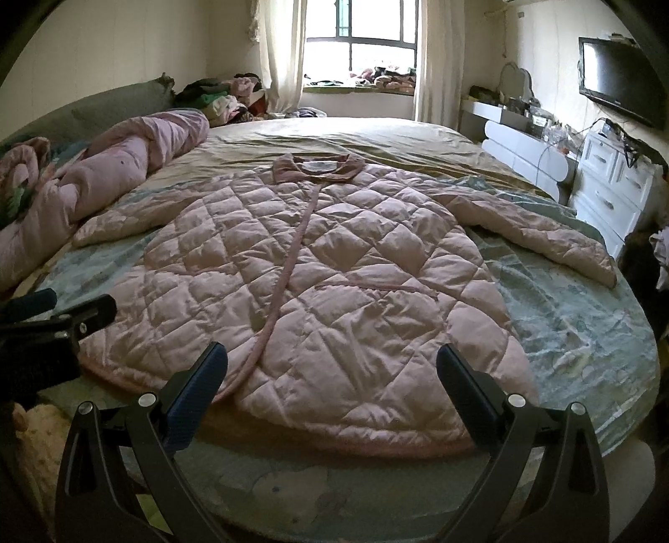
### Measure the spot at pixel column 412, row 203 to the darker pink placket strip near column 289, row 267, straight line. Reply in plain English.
Measured in 3D, the distance from the spot at pixel column 412, row 203 to the darker pink placket strip near column 289, row 267 is 25.2cm.

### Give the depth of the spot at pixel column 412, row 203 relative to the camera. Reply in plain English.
The estimated depth of the spot at pixel column 412, row 203 from the camera is 42.4cm.

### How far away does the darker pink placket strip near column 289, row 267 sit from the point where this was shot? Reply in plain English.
The distance from the camera to the darker pink placket strip near column 289, row 267 comes out to 30.9cm.

